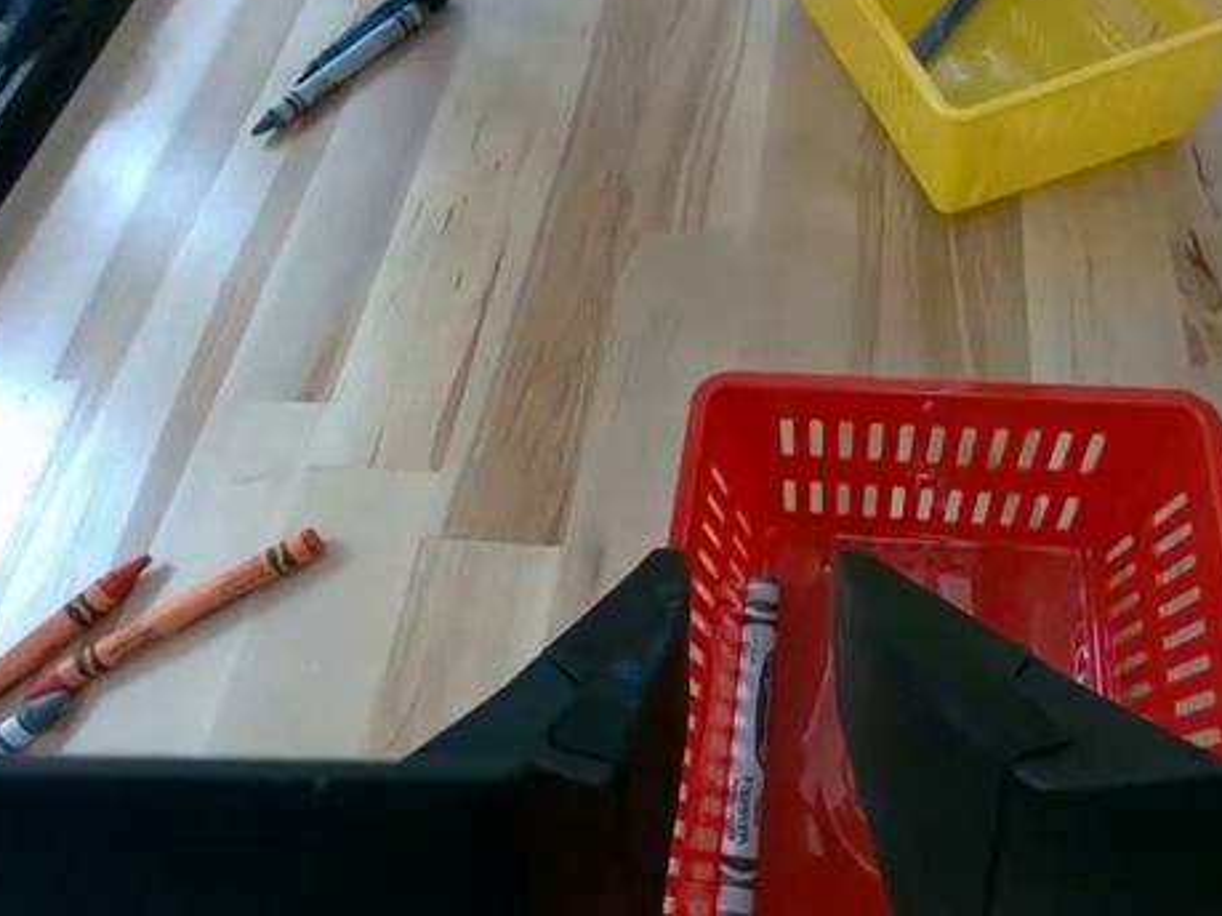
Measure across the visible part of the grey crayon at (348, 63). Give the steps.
Real size ≈ 9.0 cm
Edges: (253, 135), (422, 8)
Size in pixels = √((422 - 253)² + (135 - 8)²) = 211 px
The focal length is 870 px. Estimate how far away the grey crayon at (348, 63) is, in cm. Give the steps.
Depth = focal length · real size / size in pixels = 870 · 9.0 / 211 = 37.1 cm
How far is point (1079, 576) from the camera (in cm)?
22.2
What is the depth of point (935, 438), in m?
0.204
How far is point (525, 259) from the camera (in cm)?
30.5
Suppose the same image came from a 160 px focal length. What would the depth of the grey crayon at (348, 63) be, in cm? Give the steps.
Depth = focal length · real size / size in pixels = 160 · 9.0 / 211 = 6.8 cm
